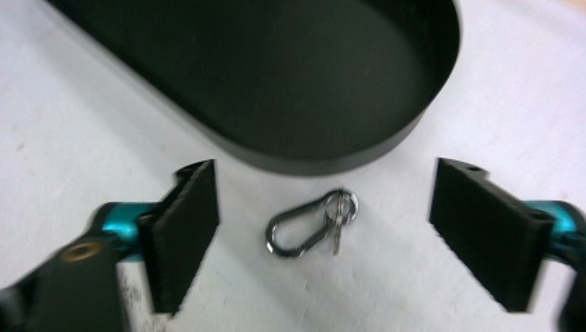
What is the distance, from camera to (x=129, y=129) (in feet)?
0.567

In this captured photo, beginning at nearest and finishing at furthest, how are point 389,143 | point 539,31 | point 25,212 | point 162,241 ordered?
point 162,241 → point 389,143 → point 25,212 → point 539,31

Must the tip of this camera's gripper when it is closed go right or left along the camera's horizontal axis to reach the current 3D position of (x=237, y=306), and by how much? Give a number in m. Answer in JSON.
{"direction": "left", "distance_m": 0.035}

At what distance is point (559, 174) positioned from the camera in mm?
152

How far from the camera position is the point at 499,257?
0.071 metres

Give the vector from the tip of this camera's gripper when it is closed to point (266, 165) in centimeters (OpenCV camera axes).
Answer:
(-2.2, -0.7, 3.6)

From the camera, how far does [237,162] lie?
0.162m

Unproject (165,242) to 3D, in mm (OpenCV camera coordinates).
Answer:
(-27, 16, 63)

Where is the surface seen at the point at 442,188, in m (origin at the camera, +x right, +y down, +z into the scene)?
(0.047, 0.007, 0.094)

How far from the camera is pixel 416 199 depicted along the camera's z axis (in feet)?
0.498

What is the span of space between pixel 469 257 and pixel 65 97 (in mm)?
223

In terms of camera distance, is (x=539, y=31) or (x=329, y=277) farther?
(x=539, y=31)

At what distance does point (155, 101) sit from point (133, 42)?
49mm

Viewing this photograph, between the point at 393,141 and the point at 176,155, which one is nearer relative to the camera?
the point at 393,141

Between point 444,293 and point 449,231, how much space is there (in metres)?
0.064

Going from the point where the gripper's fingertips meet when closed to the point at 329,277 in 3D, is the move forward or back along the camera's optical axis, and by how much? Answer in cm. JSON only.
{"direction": "forward", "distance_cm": 2.9}

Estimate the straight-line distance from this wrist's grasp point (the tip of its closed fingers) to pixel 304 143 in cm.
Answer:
5.4

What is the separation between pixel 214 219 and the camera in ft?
0.300

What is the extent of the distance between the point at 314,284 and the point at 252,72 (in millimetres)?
123

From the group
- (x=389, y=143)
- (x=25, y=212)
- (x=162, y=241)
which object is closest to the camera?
(x=162, y=241)

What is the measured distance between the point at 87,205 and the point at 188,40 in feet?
0.373

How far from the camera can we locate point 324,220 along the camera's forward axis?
14.9 centimetres

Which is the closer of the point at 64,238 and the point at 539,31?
the point at 64,238

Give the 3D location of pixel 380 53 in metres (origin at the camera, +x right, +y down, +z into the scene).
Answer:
(0.052, -0.067, 0.179)

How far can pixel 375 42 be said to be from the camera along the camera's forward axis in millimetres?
181

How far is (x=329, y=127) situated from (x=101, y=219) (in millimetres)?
121

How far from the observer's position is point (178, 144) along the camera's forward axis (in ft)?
0.551
